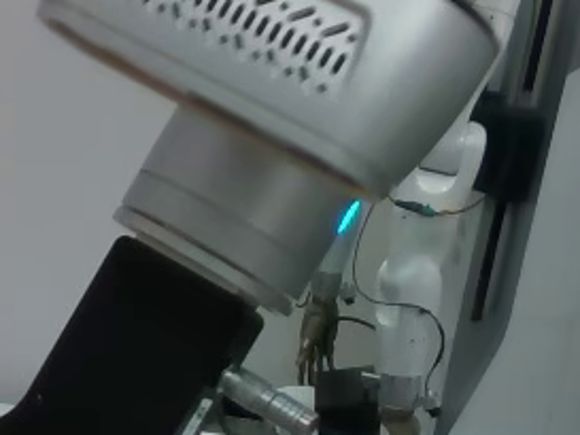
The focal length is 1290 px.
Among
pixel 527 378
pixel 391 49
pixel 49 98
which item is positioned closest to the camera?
pixel 391 49

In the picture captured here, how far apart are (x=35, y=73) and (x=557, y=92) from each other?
1324 mm

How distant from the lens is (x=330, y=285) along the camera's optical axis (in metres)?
2.379

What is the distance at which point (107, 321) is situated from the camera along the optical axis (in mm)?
335

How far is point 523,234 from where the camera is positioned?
1.965 m

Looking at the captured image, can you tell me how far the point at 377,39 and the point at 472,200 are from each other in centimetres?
164.9

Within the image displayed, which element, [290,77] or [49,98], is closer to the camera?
[290,77]

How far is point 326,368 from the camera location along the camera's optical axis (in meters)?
2.403

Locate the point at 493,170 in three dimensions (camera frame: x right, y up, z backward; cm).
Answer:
(29.1, 6.5, -193.5)

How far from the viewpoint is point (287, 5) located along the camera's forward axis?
0.955 ft

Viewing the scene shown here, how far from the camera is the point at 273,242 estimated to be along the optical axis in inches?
12.83

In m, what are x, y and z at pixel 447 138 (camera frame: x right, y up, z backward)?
(0.210, 0.105, -1.809)

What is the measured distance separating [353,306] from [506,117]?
60.5 cm

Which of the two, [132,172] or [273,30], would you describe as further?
[132,172]

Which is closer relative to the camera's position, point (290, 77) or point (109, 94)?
point (290, 77)

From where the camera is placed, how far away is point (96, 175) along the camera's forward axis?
734 millimetres

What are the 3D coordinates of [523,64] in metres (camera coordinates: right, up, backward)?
(0.333, 0.218, -1.959)

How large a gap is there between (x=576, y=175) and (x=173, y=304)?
167.4cm

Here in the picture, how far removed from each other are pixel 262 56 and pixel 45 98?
0.450 meters

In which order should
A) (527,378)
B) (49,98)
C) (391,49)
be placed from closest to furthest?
(391,49) < (49,98) < (527,378)

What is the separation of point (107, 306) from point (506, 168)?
5.402 feet

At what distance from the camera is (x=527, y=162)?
1947mm

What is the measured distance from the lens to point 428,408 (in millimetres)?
2001
